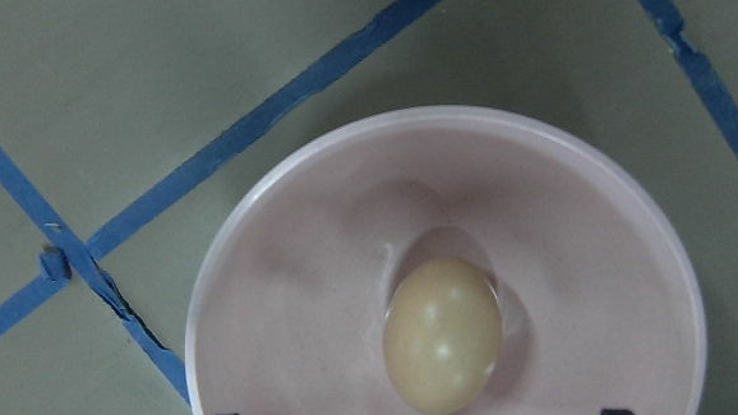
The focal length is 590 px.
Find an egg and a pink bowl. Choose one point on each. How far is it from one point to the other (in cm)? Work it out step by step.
Egg: pixel (444, 323), depth ≈ 20.7 cm
Pink bowl: pixel (496, 189), depth ≈ 20.9 cm
Offset across the image ≈ 5.0 cm
Depth offset = 20.9 − 20.7 = 0.2 cm
Distance = √(offset across the image² + depth offset²) = √(5.0² + 0.2²) = 5.0 cm
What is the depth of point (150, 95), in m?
0.227
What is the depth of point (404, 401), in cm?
22.9
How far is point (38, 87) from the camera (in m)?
0.226
